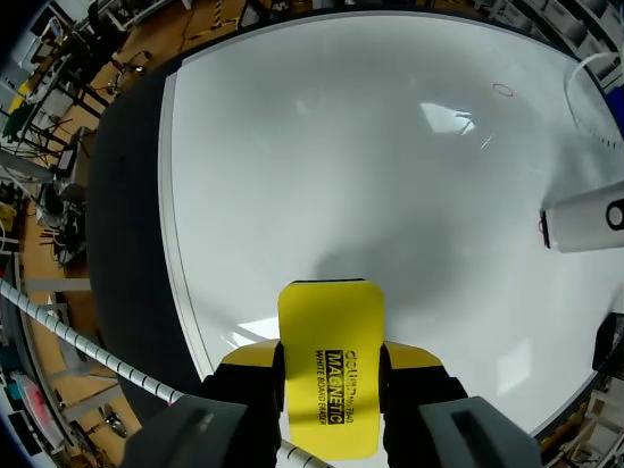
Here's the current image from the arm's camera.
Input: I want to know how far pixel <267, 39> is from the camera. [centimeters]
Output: Depth: 20.6 cm.
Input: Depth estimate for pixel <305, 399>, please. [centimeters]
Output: The camera is 9.0 cm from pixel <305, 399>.
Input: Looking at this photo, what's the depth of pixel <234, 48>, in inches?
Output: Pixel <234, 48> sits about 8.2 in away.
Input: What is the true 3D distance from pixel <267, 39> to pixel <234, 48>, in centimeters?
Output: Estimated: 4.0 cm.
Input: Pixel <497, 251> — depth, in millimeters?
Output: I'd estimate 154 mm.
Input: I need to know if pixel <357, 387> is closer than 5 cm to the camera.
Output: no
